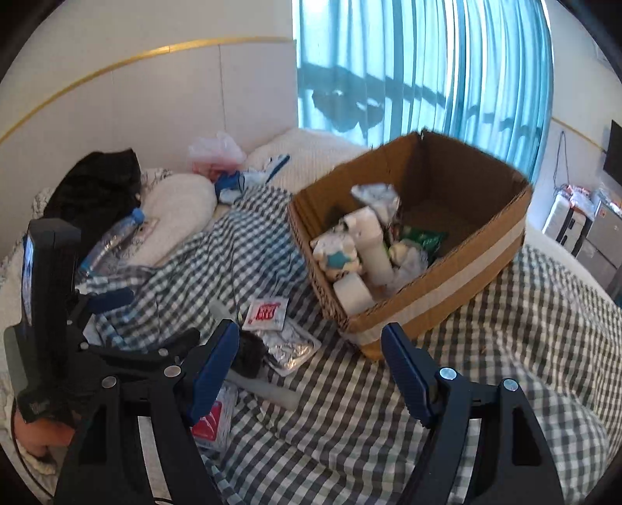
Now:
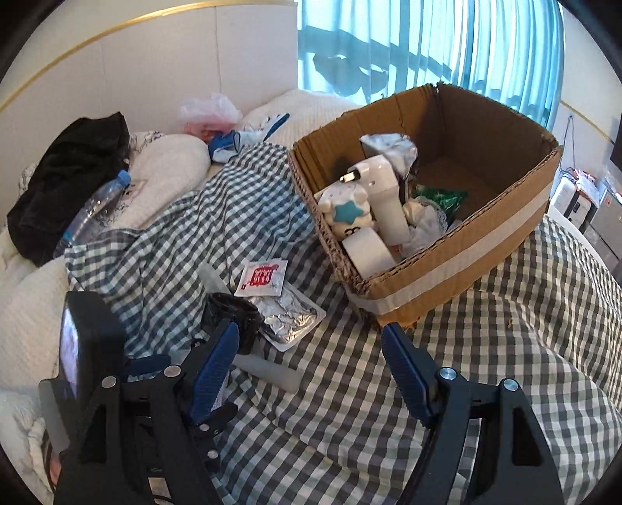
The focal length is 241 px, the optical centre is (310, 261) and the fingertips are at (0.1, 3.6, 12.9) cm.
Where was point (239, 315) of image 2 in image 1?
[246, 346]
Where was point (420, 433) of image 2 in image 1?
[399, 443]
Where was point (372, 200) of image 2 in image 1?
[359, 247]
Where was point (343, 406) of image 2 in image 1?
[335, 421]
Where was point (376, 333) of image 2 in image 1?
[365, 360]
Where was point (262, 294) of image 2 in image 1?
[266, 328]
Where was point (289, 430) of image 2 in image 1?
[289, 441]
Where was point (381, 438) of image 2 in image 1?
[365, 446]
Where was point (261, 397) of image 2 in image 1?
[265, 414]
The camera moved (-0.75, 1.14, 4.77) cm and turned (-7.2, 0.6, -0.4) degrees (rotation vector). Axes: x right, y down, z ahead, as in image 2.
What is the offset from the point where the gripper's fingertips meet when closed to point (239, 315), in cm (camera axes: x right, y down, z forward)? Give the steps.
Same point in image 1: (246, 346)
Lens distortion: small
With the camera's turn undone = (246, 346) rotated by (7.2, -0.6, 0.4) degrees = (245, 313)
Shift in x = 245 − 239 = 6 px, too small to triangulate
Depth by eye ≈ 23.6 cm
Right of the camera ≈ -7.3 cm
Down from the camera ≈ 5.6 cm
Offset = (right, down, depth) − fingertips = (-7.3, 5.6, 23.6) − (0.1, 3.6, 12.9) = (-7.4, 2.0, 10.7) cm
Between the fingers? no
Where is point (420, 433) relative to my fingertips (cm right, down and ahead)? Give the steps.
Same point in image 1: (399, 443)
Lens distortion: too large to triangulate
Depth by eye ≈ 13.9 cm
Right of the camera ≈ 8.7 cm
Down from the camera ≈ 13.7 cm
Offset = (right, down, depth) − fingertips = (8.7, 13.7, 13.9) − (0.1, 3.6, 12.9) = (8.6, 10.1, 1.0) cm
Between the fingers? no
